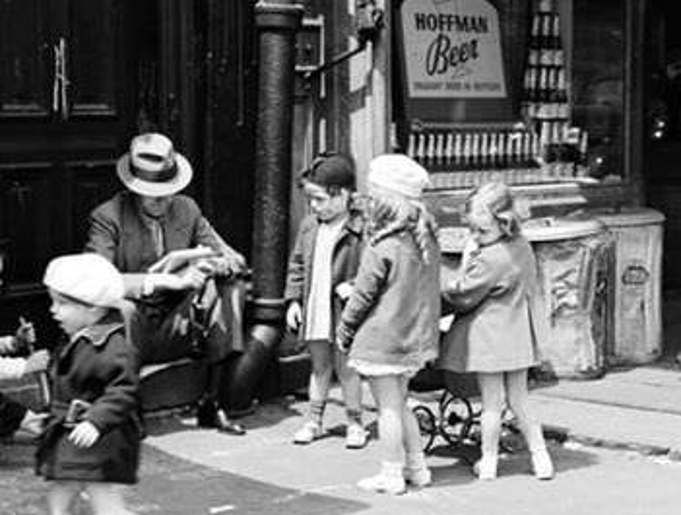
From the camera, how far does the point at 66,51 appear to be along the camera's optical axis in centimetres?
865

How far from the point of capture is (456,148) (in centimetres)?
1052

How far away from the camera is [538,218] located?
10478mm

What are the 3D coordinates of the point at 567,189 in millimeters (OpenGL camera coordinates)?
(1422, 426, -11057)

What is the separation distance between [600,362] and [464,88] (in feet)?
6.23

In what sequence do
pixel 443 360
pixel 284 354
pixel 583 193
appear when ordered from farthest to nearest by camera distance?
pixel 583 193, pixel 284 354, pixel 443 360

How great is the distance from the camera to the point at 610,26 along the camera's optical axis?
11.7 m

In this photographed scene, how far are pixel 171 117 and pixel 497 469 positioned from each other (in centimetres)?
249

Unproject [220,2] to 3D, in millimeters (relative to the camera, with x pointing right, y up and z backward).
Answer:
(-611, 1295, -9085)

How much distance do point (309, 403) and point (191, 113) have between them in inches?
63.7

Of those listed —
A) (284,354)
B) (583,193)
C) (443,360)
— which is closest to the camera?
(443,360)

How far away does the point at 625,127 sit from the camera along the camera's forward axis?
11.8 metres

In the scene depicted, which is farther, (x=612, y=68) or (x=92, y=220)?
(x=612, y=68)

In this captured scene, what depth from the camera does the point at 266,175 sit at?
9.00 m

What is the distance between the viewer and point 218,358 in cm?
876

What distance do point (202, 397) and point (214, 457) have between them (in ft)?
2.56

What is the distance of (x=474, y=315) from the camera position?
25.6 ft

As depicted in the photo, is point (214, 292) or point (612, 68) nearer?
point (214, 292)

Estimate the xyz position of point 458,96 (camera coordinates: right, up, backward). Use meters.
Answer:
(0.71, 0.97, -10.68)

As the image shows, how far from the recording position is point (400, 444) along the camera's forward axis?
7574 millimetres

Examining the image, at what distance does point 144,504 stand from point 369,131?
2996mm

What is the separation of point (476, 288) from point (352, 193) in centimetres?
114
